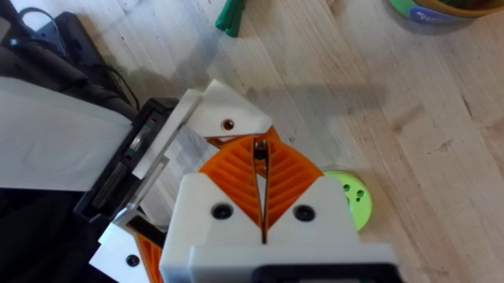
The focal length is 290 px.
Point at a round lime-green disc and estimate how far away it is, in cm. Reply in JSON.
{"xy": [354, 188], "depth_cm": 36.7}
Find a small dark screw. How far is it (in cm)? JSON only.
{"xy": [303, 211], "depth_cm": 12.1}
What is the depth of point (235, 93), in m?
0.207
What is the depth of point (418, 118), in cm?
36.0
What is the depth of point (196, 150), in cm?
40.4
